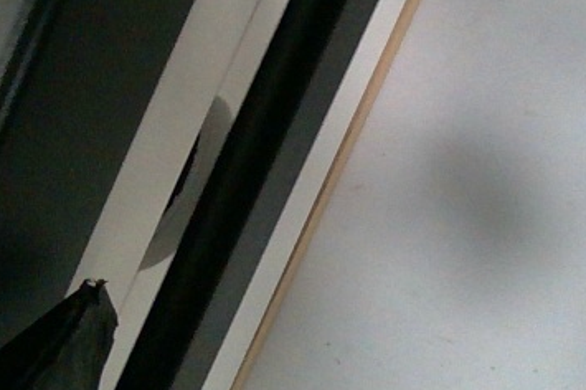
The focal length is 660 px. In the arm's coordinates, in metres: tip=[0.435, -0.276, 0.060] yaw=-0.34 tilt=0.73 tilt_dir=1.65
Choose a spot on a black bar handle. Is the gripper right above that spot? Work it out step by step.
Black bar handle: at (266, 161)
Where the gripper would land: (460, 266)
Error right in the image ≈ -0.006 m
Error up in the image ≈ 0.017 m
Image right, in the arm's axes = (cos(yaw), sin(yaw)) = (cos(-0.34), sin(-0.34)) = (0.943, -0.333)
Image up, in the arm's axes = (-sin(yaw), cos(yaw)) = (0.333, 0.943)
Move = error right · image right + error up · image up = -0.006 · (0.943, -0.333) + 0.017 · (0.333, 0.943) = (0.000, 0.018) m
Target = tip + move = (0.435, -0.276) + (0.000, 0.018) = (0.435, -0.258) m
Length of the move = √(0.000² + 0.018²) = 0.018 m
Lined up (within 0.02 m)? 0.018 < 0.02, so yes
